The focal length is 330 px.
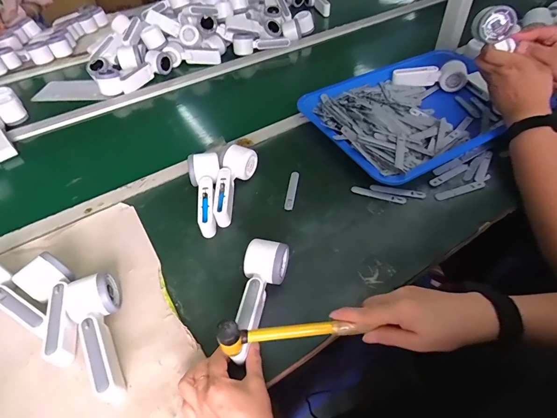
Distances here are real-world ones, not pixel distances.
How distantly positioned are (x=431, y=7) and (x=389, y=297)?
4.005ft

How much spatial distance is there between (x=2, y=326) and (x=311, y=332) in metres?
0.43

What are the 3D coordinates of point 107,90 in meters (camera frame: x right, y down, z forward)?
(-0.442, -0.305, 0.855)

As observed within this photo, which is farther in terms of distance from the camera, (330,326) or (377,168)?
(377,168)

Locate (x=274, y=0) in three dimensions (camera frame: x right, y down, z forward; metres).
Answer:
(-0.013, -0.670, 1.064)

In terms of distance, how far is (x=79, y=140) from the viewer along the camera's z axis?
86.7cm

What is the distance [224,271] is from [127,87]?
0.63 meters

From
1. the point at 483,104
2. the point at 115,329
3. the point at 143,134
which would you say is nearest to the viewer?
the point at 115,329

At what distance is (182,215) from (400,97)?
0.55 metres

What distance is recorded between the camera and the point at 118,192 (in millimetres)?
619

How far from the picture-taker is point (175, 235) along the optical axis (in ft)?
1.82

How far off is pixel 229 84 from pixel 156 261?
0.76 meters

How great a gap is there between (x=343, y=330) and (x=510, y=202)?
42.2 centimetres

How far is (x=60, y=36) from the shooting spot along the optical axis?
106.3cm

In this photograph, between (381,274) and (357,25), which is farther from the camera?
(357,25)

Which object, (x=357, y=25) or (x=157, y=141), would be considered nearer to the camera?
(x=157, y=141)

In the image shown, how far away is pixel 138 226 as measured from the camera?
0.57m

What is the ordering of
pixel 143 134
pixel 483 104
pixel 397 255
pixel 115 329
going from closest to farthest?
pixel 115 329 → pixel 397 255 → pixel 483 104 → pixel 143 134

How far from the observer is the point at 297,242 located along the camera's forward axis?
538 millimetres

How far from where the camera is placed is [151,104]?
96.9cm

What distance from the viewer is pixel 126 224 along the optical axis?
1.867ft

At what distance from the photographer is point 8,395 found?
40.4cm

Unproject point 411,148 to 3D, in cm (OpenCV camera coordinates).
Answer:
(24.9, -11.3, 62.0)
